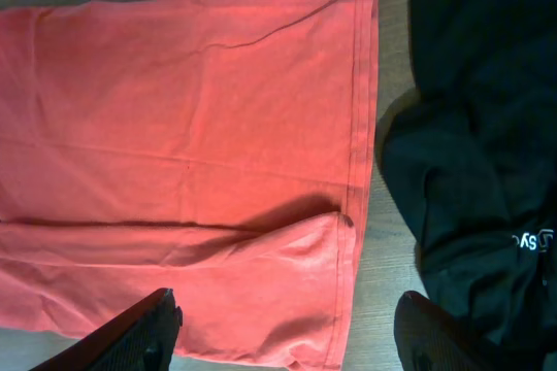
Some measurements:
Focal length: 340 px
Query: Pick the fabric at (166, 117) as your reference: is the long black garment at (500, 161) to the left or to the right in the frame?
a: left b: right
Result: b
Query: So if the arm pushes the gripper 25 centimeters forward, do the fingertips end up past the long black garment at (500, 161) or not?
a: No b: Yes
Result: b
